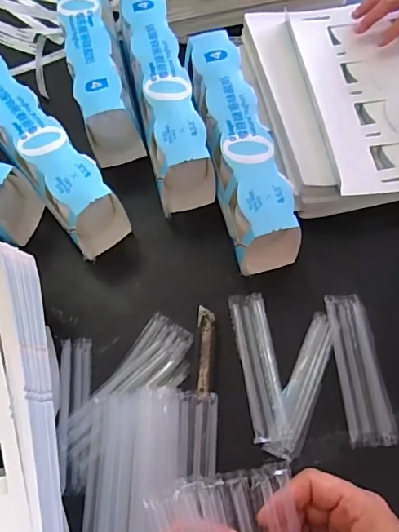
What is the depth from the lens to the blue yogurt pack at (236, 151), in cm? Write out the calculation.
Edges: (209, 32), (276, 269)
True size across the view ≈ 28.5 cm
Size in pixels = sqrt((276 - 209)^2 + (269 - 32)^2) = 246 px
Focal length ≈ 470 px
Distance from the camera = focal length * true size / size in pixels = 470 * 28.5 / 246 = 54.5 cm
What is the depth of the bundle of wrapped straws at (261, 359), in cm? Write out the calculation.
Edges: (245, 295), (273, 442)
True size across the view ≈ 15.9 cm
Size in pixels = sqrt((273 - 245)^2 + (442 - 295)^2) = 150 px
Distance from the camera = focal length * true size / size in pixels = 470 * 15.9 / 150 = 49.8 cm
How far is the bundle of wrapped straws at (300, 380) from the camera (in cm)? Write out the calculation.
Edges: (327, 316), (278, 458)
True size across the view ≈ 15.7 cm
Size in pixels = sqrt((327 - 278)^2 + (458 - 316)^2) = 150 px
Distance from the camera = focal length * true size / size in pixels = 470 * 15.7 / 150 = 49.2 cm
